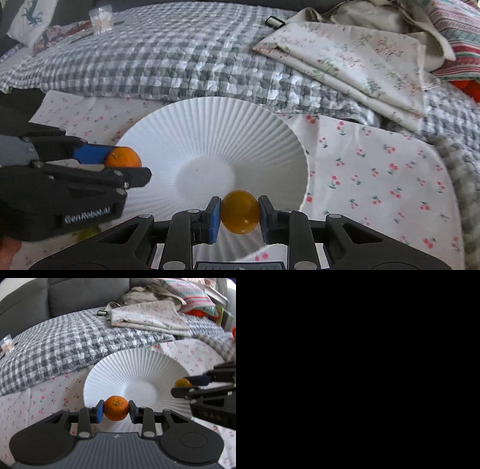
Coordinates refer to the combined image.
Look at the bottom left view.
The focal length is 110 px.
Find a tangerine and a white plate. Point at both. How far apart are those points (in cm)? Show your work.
Tangerine: at (116, 408), depth ≈ 12.4 cm
White plate: at (132, 369), depth ≈ 24.5 cm
Offset across the image ≈ 6.5 cm
Depth offset = 24.5 - 12.4 = 12.1 cm
Distance = √(offset across the image² + depth offset²) = √(6.5² + 12.1²) = 13.7 cm
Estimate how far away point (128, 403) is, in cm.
13.5
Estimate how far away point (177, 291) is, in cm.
37.9
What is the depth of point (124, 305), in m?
0.489
